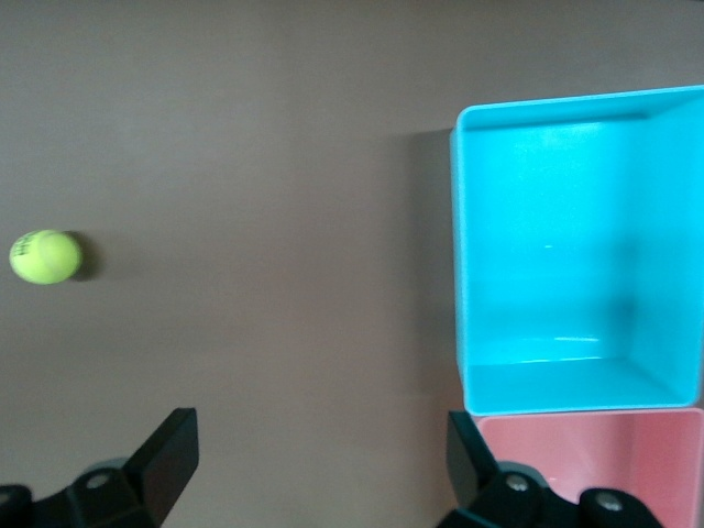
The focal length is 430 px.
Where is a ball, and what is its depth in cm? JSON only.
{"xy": [45, 256], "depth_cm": 47.2}
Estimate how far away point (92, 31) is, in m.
0.477
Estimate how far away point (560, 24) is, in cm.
45.7
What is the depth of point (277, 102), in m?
0.486
